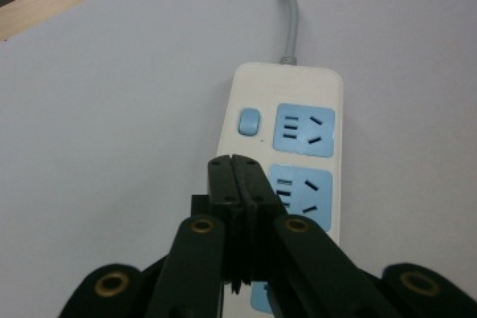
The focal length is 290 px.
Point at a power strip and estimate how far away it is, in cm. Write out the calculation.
Position in the image: (282, 122)
Opposite edges: (217, 151), (341, 154)
Apparent span = sqrt((341 - 217)^2 + (154 - 151)^2) = 124 px
Physical span ≈ 7.2 cm
Depth = focal length * physical span / apparent span = 290 * 7.2 / 124 = 16.8 cm
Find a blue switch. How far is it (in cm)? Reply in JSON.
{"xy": [249, 117], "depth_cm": 18.1}
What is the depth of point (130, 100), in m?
0.237
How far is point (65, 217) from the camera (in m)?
0.197
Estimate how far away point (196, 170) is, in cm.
20.3
